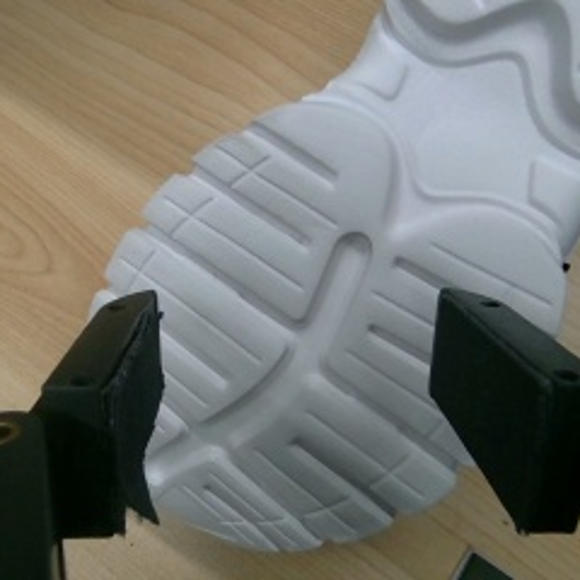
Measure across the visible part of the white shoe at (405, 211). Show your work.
Actual size ≈ 7.8 cm
Edge pixels: (275, 111), (556, 328)
Apparent size = √((556 − 275)² + (328 − 111)²) = 355 px
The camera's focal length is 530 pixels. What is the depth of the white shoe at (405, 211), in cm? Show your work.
Depth = focal length × actual size / apparent size = 530 × 7.8 / 355 = 11.6 cm
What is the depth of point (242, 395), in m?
0.129
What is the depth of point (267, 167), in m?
0.120
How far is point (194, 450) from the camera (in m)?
0.138
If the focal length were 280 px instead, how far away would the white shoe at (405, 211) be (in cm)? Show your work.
Depth = focal length × actual size / apparent size = 280 × 7.8 / 355 = 6.2 cm
